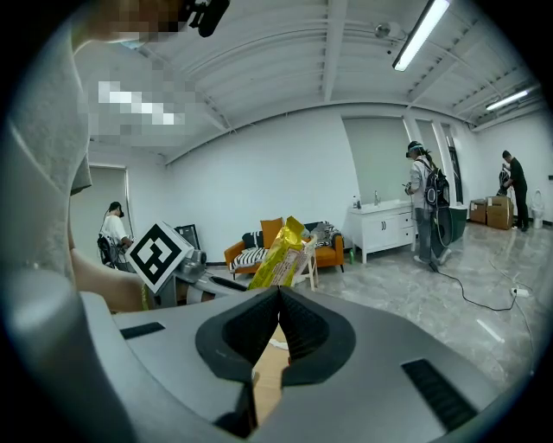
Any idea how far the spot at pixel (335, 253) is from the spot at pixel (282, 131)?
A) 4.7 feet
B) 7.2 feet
B
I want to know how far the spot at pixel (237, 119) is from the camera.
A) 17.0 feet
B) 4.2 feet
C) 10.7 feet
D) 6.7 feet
D
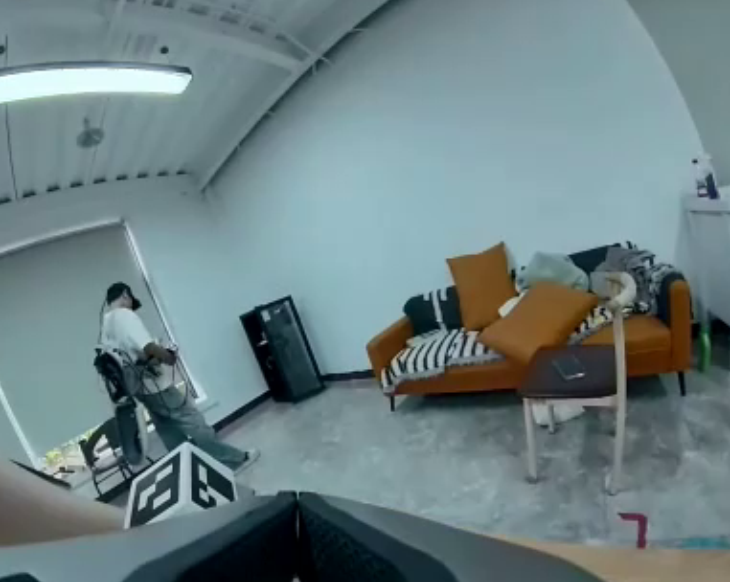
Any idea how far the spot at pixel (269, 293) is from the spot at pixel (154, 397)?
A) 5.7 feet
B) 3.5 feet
A
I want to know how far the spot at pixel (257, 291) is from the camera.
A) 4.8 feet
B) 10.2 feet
B
